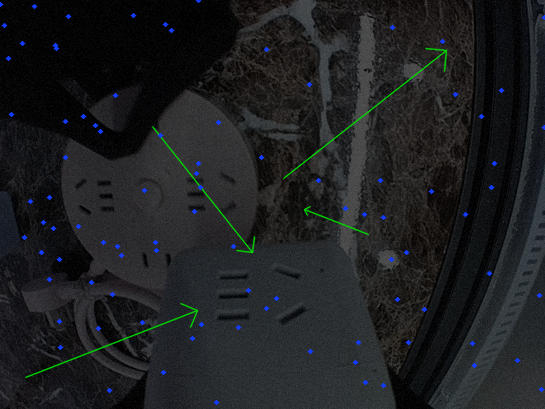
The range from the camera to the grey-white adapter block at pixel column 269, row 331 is 6 cm.
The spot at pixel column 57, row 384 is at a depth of 21 cm.
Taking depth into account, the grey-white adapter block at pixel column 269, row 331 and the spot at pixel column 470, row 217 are 17 cm apart.
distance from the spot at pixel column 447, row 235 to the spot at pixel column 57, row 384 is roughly 38 cm
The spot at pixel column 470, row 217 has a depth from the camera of 16 cm.
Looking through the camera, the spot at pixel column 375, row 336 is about 6 cm away.
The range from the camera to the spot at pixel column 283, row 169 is 15 cm.
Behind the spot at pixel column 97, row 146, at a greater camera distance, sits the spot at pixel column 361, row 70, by 4 cm.
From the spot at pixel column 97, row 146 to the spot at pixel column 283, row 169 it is 9 cm.
